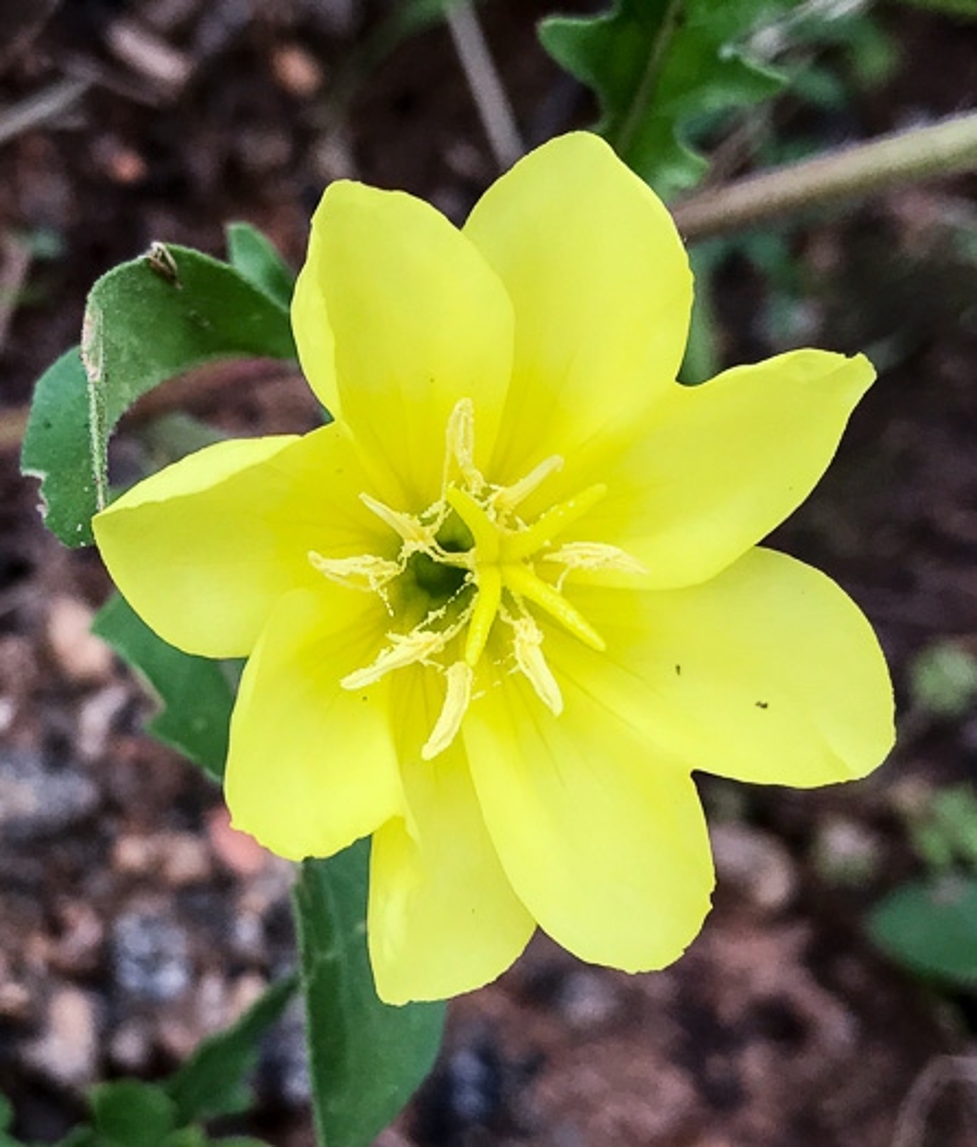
[INFO] required jaw opening for the yellow flower at (514, 580): 47mm.
[INFO] the flower petal at (742, 671) width, estimated: 14mm.
[INFO] width of the flower center at (475, 582): 21mm.
[INFO] the flower petal at (742, 671) to the yellow flower at (514, 580) dist: 16mm.
